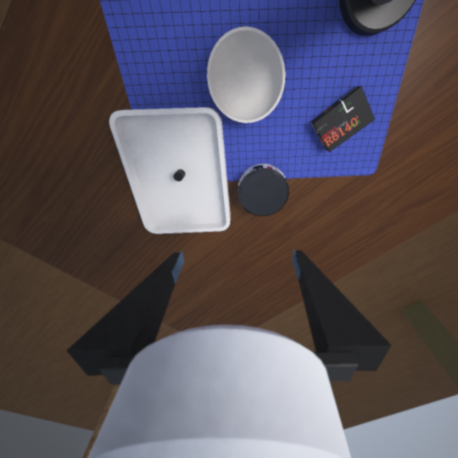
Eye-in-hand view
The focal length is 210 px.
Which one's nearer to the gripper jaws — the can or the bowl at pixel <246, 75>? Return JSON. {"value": "can"}
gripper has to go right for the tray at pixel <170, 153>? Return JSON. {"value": false}
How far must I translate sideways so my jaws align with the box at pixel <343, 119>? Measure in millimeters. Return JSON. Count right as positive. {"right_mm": 145}
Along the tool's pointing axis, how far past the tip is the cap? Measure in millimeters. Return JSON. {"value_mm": 204}
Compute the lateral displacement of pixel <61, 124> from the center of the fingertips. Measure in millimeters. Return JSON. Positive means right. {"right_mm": -269}
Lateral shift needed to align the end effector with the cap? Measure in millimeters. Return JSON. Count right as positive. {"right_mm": -102}
